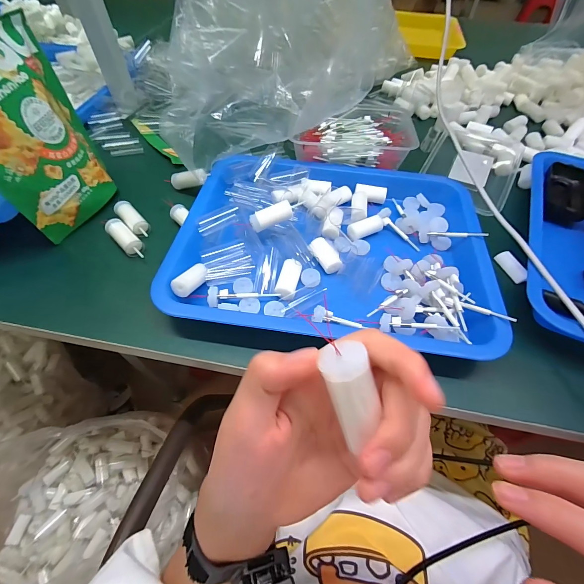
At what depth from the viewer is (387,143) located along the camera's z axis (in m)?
0.408

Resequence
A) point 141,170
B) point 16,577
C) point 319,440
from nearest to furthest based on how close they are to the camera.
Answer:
1. point 319,440
2. point 141,170
3. point 16,577

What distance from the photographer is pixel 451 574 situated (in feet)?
1.014

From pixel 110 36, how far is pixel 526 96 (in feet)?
2.411

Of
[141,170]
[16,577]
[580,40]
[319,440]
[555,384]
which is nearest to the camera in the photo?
[319,440]

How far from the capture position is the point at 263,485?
14.0cm

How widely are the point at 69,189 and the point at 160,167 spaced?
0.135m

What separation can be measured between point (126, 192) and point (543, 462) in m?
0.482

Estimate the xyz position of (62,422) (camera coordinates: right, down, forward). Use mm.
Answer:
(-507, 288, 675)

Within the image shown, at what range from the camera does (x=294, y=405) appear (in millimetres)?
142

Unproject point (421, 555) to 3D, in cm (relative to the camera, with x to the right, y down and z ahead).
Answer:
(12.9, 26.2, 30.4)

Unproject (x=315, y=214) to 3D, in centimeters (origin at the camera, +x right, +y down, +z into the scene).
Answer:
(2.8, -9.5, 37.4)

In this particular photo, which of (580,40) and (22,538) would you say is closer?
(22,538)

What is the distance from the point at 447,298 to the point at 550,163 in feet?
0.996

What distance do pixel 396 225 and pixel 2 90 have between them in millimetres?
420

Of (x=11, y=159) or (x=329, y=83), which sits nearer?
(x=11, y=159)

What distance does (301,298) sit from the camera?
0.306 metres

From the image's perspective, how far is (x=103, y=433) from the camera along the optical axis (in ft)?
1.923

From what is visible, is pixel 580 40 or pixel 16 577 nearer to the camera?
pixel 16 577

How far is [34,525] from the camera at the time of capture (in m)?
0.524

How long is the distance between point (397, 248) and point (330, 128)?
0.215m

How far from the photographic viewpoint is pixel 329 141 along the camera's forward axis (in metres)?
0.414

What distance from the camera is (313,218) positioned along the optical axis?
1.199ft
